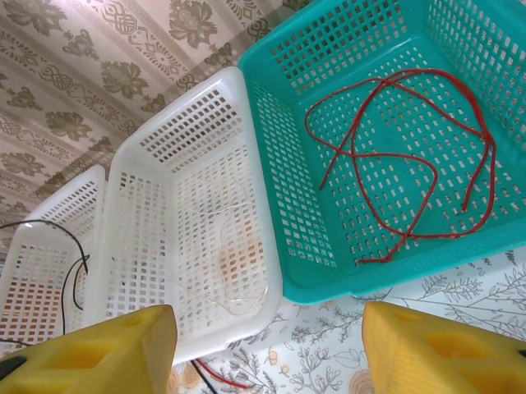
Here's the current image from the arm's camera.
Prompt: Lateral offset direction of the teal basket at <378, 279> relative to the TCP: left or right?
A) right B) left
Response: A

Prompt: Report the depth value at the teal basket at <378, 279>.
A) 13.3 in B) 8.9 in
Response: B

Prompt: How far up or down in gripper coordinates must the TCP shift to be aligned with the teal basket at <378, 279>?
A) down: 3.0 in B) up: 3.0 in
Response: A

